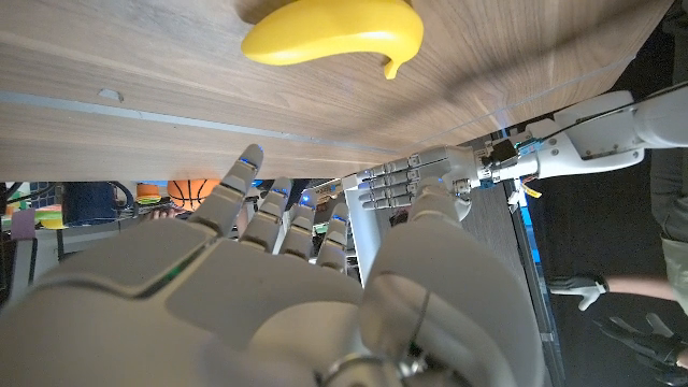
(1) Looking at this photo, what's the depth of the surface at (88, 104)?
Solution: 229 mm.
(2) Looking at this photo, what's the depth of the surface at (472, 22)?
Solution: 237 mm.
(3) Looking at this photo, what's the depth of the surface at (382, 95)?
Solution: 341 mm.
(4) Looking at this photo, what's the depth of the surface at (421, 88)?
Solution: 352 mm.
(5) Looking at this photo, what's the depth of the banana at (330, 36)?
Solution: 173 mm.
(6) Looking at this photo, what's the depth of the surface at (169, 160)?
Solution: 400 mm.
